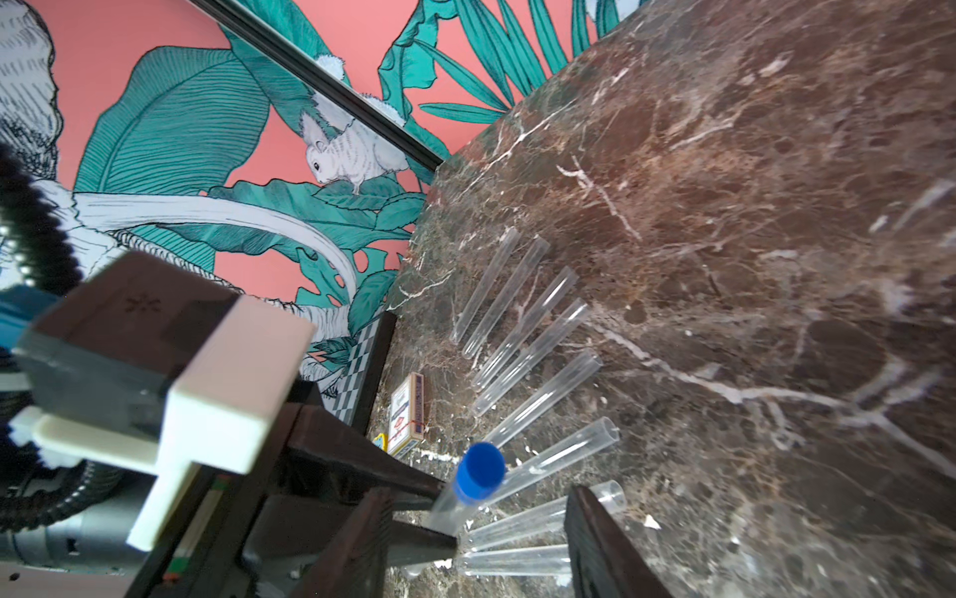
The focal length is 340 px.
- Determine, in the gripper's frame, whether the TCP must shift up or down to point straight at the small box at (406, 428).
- down
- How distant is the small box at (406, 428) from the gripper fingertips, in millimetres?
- 330 millimeters
